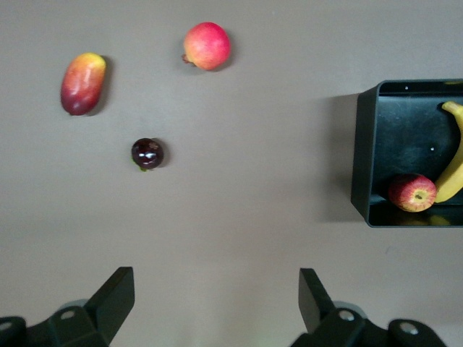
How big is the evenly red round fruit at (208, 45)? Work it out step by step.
Physical span ≈ 8.0 cm
Edges: (183, 43), (230, 48)
Span in the image = sqrt((230 - 183)^2 + (48 - 43)^2) = 47 px
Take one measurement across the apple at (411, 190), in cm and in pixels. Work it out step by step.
Physical span ≈ 6.9 cm
Edges: (411, 173), (411, 211)
Span in the image = 211 - 173 = 38 px
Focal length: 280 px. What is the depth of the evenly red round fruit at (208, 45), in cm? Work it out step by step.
Distance from the camera = focal length * physical span / span in the image = 280 * 8.0 / 47 = 47.7 cm
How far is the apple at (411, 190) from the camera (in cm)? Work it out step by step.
Distance from the camera = focal length * physical span / span in the image = 280 * 6.9 / 38 = 50.8 cm
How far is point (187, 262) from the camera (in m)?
0.618
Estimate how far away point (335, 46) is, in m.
0.515
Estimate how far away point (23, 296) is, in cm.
65.6
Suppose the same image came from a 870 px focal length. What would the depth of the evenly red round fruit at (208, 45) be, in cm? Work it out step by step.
Distance from the camera = focal length * physical span / span in the image = 870 * 8.0 / 47 = 148.1 cm
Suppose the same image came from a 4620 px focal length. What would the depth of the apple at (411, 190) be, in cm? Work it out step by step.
Distance from the camera = focal length * physical span / span in the image = 4620 * 6.9 / 38 = 838.9 cm
